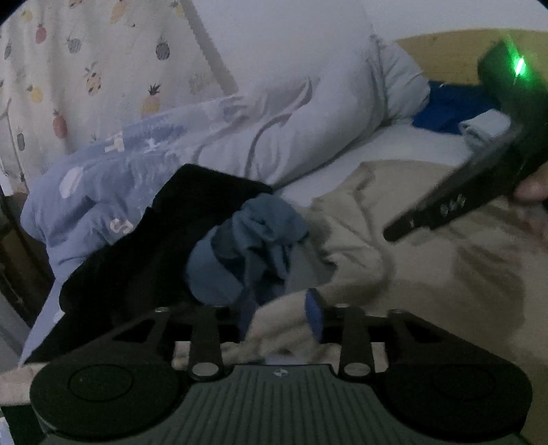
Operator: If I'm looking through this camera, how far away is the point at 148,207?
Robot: It's about 302 millimetres away.
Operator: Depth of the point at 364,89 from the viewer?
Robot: Roughly 639 millimetres from the viewpoint.
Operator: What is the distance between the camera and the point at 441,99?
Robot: The depth is 704 millimetres.
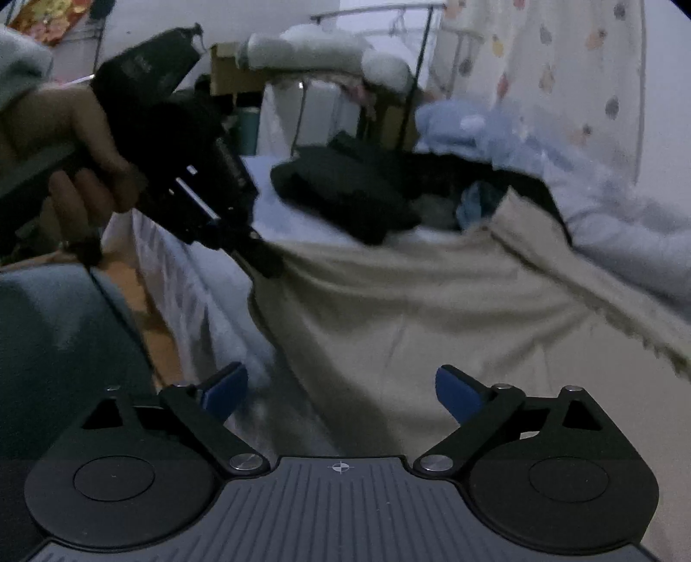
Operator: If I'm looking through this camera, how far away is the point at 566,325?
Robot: It's about 312 millimetres away.
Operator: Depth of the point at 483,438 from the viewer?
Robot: Roughly 62 millimetres from the viewpoint.
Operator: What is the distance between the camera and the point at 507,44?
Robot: The depth is 1051 millimetres.
